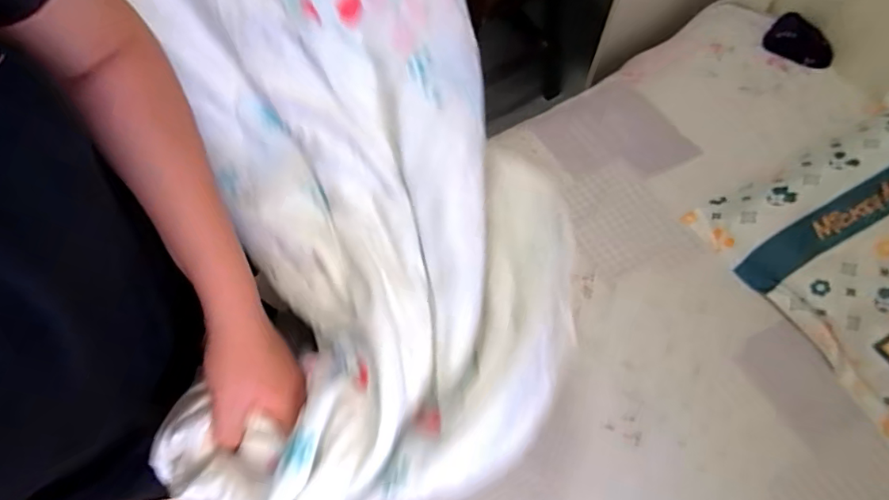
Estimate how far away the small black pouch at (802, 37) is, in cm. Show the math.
Edges: (765, 31), (833, 59)
Physical span ≈ 14.4 cm
Apparent span = √((833 − 765)² + (59 − 31)²) = 74 px
Focal length ≈ 530 px
Depth = focal length × physical span / apparent span = 530 × 14.4 / 74 = 103.1 cm
